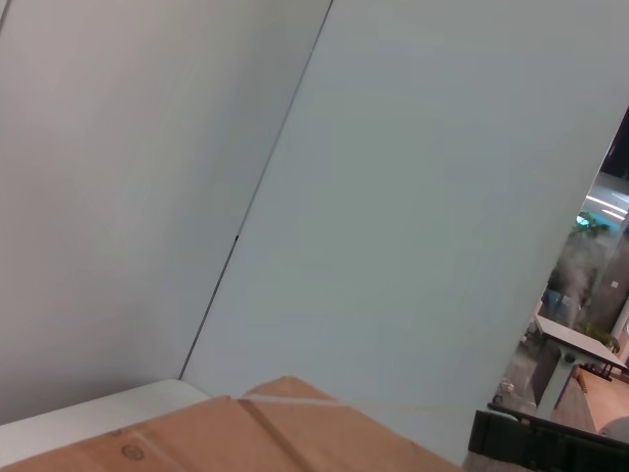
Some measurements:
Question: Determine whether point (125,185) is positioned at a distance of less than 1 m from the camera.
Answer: Yes.

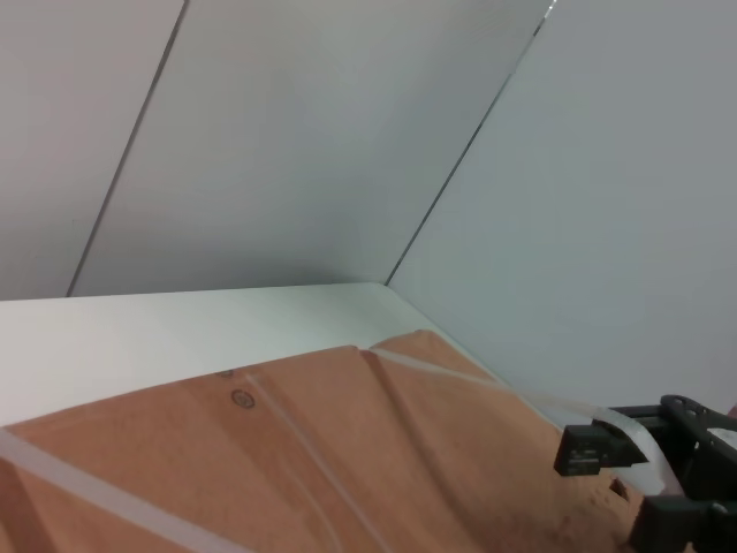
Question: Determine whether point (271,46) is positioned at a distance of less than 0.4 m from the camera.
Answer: No.

